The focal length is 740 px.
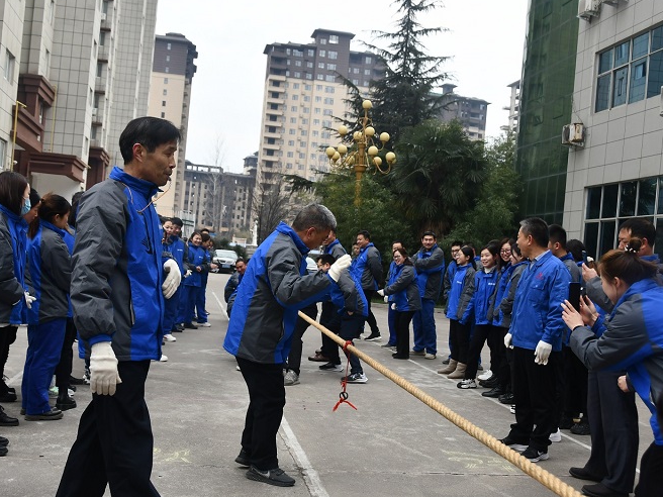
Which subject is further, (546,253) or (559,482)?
(546,253)

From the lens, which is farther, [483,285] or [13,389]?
[483,285]

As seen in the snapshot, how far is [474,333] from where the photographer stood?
989 cm

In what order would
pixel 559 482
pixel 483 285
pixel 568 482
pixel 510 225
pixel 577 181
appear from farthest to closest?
1. pixel 510 225
2. pixel 577 181
3. pixel 483 285
4. pixel 568 482
5. pixel 559 482

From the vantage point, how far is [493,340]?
9.65 meters

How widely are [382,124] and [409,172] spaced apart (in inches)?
524

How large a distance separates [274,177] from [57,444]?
73688mm

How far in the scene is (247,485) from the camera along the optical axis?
16.5 feet

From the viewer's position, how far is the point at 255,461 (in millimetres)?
5160

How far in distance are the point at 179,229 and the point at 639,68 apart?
1374 cm

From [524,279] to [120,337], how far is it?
13.3 ft

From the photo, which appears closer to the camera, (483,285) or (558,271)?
(558,271)

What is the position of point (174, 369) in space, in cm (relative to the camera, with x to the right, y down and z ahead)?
(-208, 160, 979)

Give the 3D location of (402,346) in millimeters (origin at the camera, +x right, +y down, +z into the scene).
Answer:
(1208, 1671, 12548)

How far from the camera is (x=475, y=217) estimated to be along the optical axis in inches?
1100

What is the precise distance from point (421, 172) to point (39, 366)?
23804 millimetres

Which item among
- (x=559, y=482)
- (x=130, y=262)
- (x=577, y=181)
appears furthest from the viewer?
(x=577, y=181)

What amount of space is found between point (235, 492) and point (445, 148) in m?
25.2

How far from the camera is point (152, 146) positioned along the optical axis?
3.73 metres

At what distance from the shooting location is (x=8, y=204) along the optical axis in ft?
18.6

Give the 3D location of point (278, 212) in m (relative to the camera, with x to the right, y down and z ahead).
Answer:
(-4.61, -3.12, 64.37)

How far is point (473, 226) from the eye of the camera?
91.8ft

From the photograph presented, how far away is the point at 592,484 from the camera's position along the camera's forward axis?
559 centimetres
